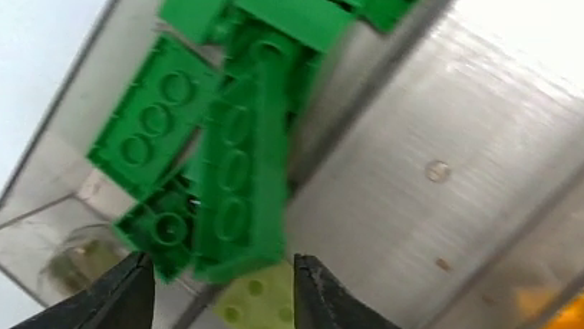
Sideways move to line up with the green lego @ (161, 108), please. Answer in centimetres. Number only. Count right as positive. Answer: -2.7
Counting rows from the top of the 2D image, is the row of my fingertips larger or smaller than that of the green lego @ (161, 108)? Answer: larger
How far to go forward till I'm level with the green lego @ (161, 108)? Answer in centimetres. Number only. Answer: 8.9
